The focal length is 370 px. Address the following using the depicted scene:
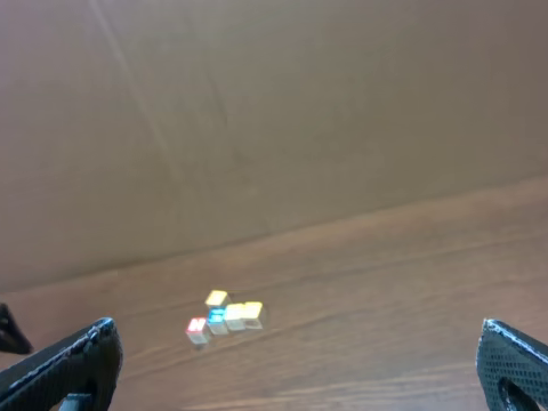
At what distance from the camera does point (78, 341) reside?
0.265ft

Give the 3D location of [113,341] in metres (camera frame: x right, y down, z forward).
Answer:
(-0.040, 0.034, 0.095)

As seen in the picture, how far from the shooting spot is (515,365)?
0.247 ft

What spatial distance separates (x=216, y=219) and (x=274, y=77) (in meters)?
0.333

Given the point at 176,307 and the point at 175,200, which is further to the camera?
the point at 175,200

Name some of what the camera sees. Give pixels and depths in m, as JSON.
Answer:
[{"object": "cardboard wall", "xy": [276, 114], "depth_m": 0.684}]

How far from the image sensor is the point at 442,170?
0.723 m

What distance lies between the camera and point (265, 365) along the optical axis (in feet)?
1.814

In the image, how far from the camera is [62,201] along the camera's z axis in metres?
0.825

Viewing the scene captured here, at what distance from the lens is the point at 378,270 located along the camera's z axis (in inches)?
25.15

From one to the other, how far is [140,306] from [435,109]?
68.9 centimetres

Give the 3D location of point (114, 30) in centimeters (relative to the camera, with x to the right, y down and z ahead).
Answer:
(-26.1, -28.9, 62.0)

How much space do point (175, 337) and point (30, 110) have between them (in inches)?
19.61

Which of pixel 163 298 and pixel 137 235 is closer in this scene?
pixel 163 298

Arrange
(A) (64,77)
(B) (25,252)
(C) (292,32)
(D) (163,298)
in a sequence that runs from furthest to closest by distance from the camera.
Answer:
(B) (25,252), (D) (163,298), (A) (64,77), (C) (292,32)

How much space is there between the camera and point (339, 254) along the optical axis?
27.74 inches

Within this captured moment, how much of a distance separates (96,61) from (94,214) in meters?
0.336

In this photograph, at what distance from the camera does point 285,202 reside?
786 mm
